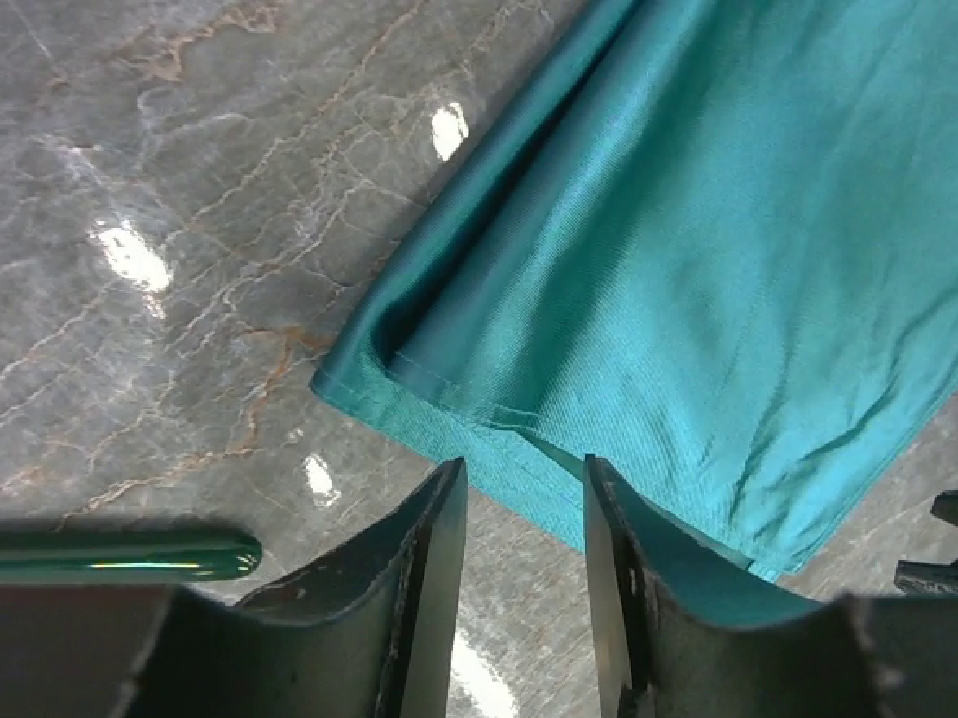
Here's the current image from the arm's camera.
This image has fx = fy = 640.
gripper to the soft teal-green cloth napkin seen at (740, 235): go left or go right?
1. left
2. right
Answer:
2.
What's the along-axis gap between the gripper tips and the soft teal-green cloth napkin?
1. 4.0 in
2. 2.2 in
Answer:
1.
